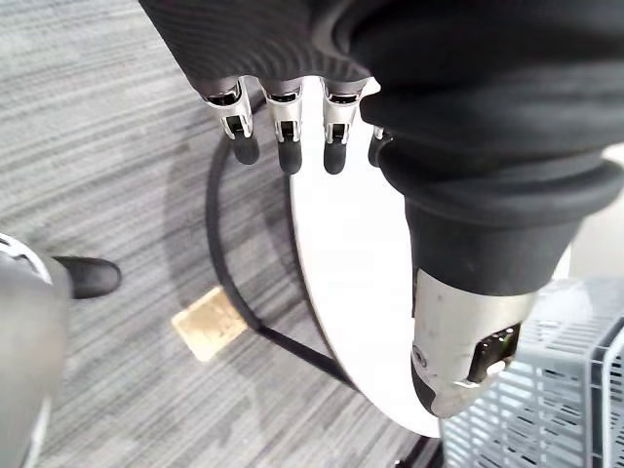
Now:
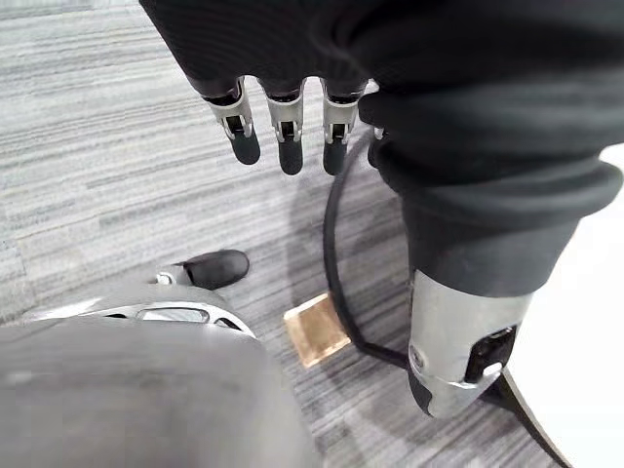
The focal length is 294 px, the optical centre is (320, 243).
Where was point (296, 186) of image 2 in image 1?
[165, 180]
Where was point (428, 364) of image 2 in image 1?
on the gripper
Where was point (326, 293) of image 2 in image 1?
[216, 288]
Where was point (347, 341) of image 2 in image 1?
[243, 327]
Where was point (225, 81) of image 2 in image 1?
on the gripper
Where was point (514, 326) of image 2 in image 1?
on the gripper
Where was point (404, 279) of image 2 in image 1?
[291, 259]
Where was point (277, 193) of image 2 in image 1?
[142, 191]
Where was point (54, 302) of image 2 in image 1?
out of view
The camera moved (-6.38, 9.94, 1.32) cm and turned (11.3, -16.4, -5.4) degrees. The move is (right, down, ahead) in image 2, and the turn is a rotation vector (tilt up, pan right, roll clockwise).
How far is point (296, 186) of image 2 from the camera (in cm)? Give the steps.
In image 1: (165, 180)
Lens distortion: small
Corrected for the turn = (165, 180) rotated by (-11.3, 16.4, 5.4) degrees = (266, 233)
Shift in y = 233 − 186 = 47 px
Pixels from centre = 233 − 243 = -10 px
Depth = (focal length × move down − pixels from centre × move ahead) / shift = (294 × 9.94 − (-10) × 1.32) / 47 = (2922.36 − (-13.2)) / 47 = 2935.56 / 47 = 62.5 cm
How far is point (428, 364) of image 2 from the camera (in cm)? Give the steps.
In image 1: it moves with the camera, so can't triangulate
Depth ≈ 9.8 cm
